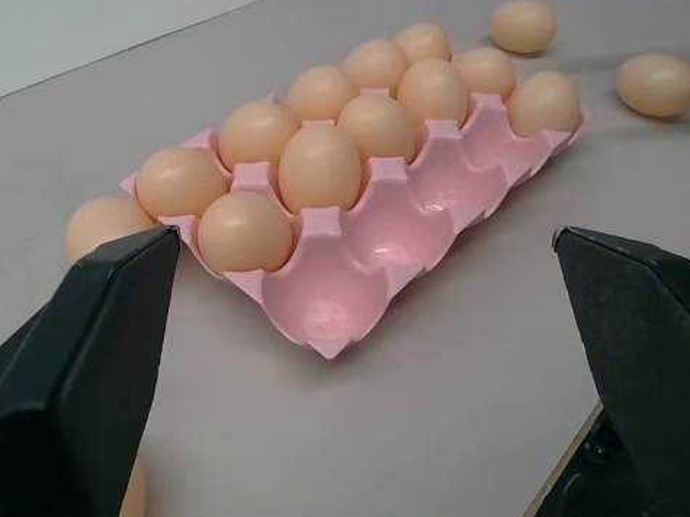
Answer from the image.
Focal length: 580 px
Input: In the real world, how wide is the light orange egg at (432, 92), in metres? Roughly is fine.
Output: 0.04 metres
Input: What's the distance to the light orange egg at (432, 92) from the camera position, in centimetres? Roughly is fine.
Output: 30 centimetres
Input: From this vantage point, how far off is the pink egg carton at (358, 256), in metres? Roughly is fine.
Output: 0.24 metres
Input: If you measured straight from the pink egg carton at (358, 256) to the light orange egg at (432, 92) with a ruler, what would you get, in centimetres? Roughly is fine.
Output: 11 centimetres
